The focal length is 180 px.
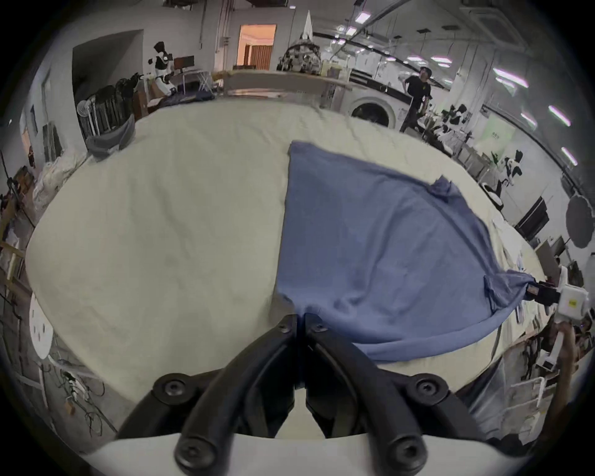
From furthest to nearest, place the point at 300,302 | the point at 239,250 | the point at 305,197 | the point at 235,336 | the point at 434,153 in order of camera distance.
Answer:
the point at 434,153 > the point at 305,197 > the point at 239,250 > the point at 300,302 > the point at 235,336

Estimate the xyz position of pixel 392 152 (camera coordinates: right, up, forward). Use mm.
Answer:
(351, 319, 541)

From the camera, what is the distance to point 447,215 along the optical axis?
14.55 inches

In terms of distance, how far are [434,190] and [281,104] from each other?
2.461 feet

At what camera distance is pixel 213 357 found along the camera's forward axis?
0.442 feet

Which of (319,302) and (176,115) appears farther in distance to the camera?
(176,115)

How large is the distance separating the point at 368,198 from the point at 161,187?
395 mm

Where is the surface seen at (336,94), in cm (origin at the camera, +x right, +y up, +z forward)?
(31.1, 115.2, 108.5)

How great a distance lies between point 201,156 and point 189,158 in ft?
0.09

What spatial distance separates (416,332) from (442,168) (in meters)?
0.85

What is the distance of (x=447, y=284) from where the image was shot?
9.52 inches

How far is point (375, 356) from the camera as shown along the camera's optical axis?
14.3cm

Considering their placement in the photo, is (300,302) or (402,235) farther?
(402,235)

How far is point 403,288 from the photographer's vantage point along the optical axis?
0.22 meters

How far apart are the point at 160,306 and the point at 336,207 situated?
294mm

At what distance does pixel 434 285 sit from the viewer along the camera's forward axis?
23.7 cm

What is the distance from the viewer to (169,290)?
160 millimetres

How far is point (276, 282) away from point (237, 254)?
0.06m

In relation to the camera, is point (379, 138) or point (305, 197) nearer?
point (305, 197)

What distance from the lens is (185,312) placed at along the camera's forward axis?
0.498ft

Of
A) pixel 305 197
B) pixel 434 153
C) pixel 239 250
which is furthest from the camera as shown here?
pixel 434 153

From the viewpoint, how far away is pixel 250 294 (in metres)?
0.18

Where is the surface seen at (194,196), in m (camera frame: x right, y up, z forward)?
(-0.165, 0.067, 0.246)
